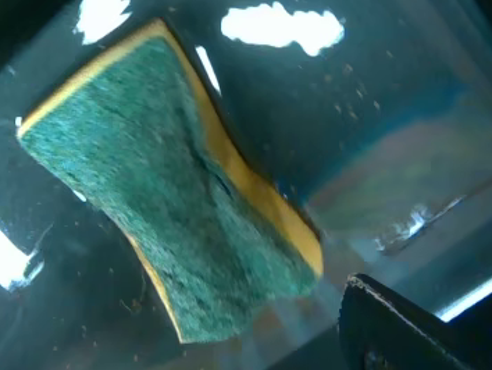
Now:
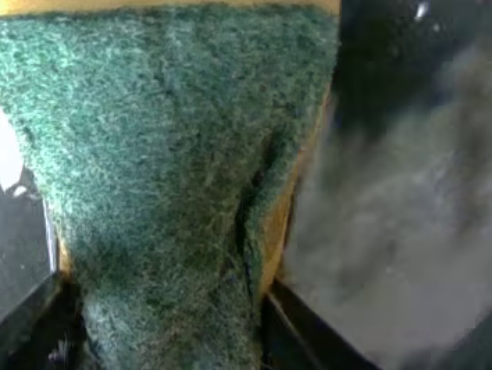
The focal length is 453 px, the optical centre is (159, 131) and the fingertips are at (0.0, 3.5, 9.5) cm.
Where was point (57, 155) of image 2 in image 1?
[89, 176]
